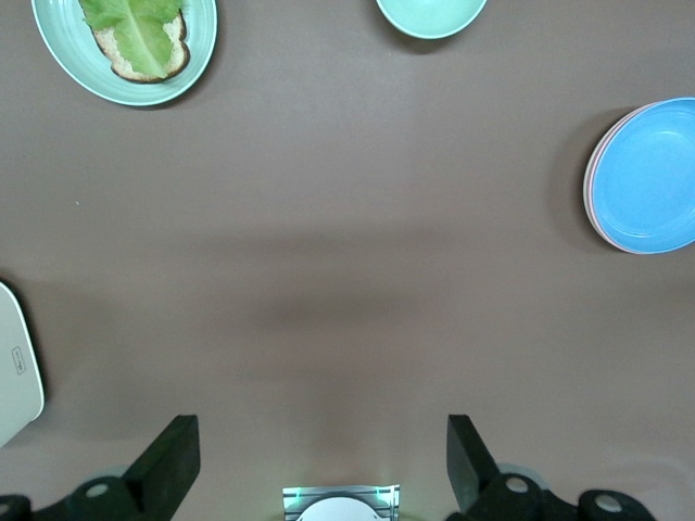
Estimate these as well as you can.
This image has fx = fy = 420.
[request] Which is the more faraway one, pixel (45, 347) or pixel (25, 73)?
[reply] Pixel (45, 347) lies farther out.
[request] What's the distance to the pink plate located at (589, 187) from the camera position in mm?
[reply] Depth: 549 mm.
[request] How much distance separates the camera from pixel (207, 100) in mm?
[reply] About 519 mm from the camera.
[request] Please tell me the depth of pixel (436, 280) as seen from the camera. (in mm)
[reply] It's roughly 600 mm from the lens.
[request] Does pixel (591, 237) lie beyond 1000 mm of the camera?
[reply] no
